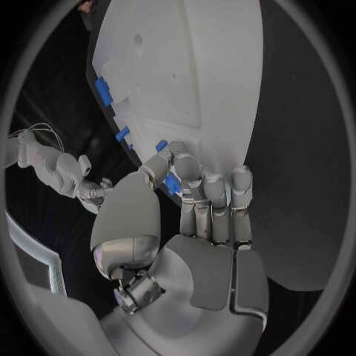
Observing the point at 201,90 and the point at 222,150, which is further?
the point at 222,150

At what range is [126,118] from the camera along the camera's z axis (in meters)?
0.212

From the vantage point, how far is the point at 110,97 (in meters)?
0.179

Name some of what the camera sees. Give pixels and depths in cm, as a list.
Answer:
- small blue plastic peg [171, 182]: 23.8 cm

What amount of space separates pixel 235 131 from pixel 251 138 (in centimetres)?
1.9

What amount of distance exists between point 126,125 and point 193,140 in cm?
20.4

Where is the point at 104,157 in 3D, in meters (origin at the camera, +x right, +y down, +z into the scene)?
(-0.863, -0.197, 0.968)

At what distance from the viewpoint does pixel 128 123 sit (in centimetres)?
21.9

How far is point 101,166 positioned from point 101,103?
82.4 centimetres

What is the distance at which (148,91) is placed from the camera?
108 millimetres

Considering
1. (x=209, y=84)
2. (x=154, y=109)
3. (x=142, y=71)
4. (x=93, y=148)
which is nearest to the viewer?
(x=209, y=84)

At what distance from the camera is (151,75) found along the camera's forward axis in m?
0.085

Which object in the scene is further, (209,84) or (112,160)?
(112,160)

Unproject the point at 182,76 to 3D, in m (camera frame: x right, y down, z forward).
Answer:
(0.002, -0.069, 0.069)

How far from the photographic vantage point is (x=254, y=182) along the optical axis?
10.6 centimetres

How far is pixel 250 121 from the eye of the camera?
6.2 cm

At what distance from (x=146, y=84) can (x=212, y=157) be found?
0.108 m

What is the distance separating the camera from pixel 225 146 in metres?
0.094
